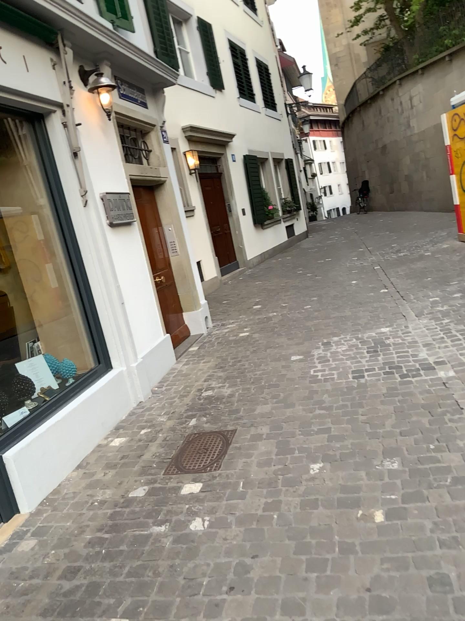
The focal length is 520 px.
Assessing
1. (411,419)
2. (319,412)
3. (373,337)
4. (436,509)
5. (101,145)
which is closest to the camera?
(436,509)

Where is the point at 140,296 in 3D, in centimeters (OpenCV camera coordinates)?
(-86, -12, 478)

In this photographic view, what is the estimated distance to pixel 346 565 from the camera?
6.63 ft

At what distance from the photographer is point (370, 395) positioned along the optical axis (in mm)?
3547

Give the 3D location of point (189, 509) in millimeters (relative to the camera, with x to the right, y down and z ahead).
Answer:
(-225, 1013, 2605)

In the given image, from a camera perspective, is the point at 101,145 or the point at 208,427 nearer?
the point at 208,427

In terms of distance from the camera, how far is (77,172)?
4.12 metres

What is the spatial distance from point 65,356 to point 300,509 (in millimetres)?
2587

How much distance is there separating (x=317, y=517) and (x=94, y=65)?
13.6 feet

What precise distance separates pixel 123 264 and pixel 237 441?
2043 millimetres

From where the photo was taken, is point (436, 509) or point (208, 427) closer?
point (436, 509)

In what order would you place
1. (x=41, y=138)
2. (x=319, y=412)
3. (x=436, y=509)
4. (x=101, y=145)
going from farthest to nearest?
1. (x=101, y=145)
2. (x=41, y=138)
3. (x=319, y=412)
4. (x=436, y=509)

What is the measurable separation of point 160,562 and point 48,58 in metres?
3.45

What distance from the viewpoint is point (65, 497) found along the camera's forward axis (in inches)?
117

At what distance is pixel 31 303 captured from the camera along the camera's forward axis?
4355 mm

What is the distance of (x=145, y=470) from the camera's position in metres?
3.11

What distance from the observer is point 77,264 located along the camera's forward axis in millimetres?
4078

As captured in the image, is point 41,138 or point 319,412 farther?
point 41,138

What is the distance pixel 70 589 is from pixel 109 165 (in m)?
3.38

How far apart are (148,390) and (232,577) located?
2561 mm

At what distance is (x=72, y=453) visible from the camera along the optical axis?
133 inches

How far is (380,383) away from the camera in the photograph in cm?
372

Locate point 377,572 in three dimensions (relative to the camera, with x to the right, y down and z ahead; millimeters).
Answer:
(546, 996, 1950)
